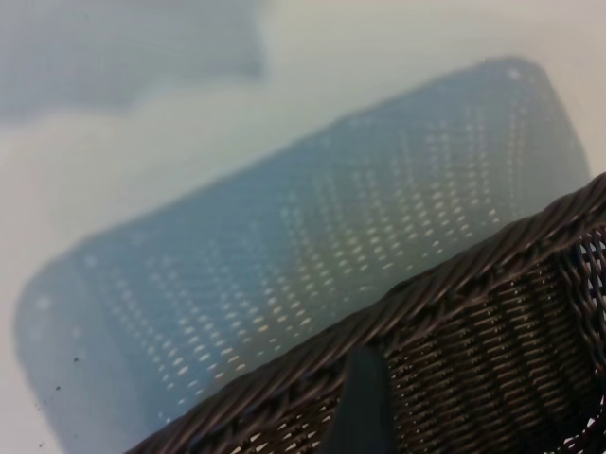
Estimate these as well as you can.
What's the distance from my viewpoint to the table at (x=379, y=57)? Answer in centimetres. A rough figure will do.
34 cm
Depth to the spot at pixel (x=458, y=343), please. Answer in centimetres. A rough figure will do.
33 cm
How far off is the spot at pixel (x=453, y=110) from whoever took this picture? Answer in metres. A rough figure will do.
0.35 m
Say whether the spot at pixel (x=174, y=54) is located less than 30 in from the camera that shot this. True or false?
true
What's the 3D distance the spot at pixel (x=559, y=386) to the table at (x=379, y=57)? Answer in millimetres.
260 mm
